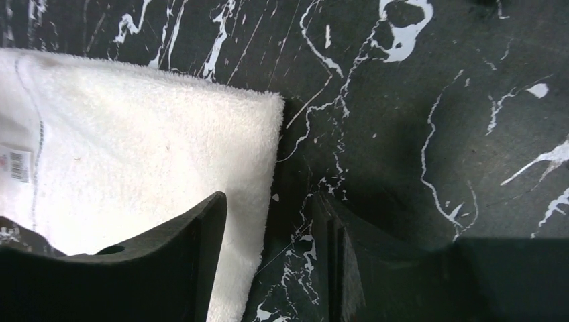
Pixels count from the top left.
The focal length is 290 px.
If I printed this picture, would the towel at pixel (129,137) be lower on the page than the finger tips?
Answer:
No.
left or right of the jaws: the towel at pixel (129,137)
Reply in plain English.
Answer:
Pretty sure it's left.
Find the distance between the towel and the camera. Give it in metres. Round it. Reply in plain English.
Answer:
Estimated at 0.19 meters.
